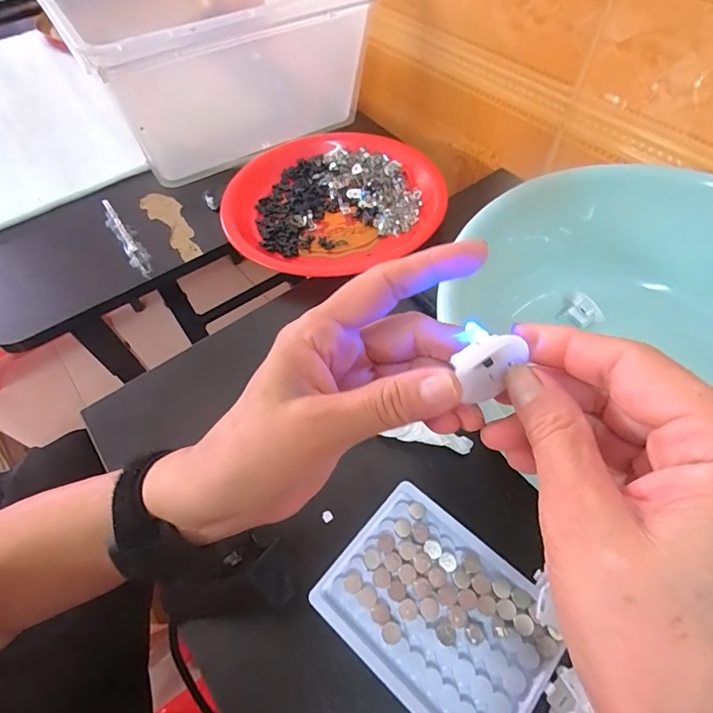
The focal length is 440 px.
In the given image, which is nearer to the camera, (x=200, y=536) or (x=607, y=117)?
(x=200, y=536)

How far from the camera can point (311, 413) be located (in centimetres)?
16.4

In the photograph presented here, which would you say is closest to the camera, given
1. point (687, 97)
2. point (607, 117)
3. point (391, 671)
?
point (391, 671)

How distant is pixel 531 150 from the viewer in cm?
46.9

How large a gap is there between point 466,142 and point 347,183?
6.63 inches

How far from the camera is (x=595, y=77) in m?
0.377

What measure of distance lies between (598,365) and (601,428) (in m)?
0.032

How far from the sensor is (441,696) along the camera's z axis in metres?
0.245

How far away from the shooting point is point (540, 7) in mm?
389

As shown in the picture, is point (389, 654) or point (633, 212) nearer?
point (389, 654)

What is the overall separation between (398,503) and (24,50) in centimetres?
84.7

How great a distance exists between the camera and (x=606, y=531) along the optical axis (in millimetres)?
114

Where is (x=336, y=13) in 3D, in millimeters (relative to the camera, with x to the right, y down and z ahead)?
(-19, -338, 428)

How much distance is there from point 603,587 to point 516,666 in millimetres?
186

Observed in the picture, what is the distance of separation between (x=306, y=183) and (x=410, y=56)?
22.0 cm

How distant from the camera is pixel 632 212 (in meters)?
0.349

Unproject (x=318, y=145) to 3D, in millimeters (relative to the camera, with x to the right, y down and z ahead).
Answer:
(-44, -246, 508)

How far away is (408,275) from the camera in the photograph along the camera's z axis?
18.3cm

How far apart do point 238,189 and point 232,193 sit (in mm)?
11

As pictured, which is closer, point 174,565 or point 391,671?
point 174,565

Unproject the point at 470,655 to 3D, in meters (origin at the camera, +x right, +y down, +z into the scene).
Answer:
(0.066, 0.174, 0.253)

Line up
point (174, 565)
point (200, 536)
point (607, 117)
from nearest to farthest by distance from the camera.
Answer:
point (200, 536), point (174, 565), point (607, 117)

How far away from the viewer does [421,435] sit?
312 mm
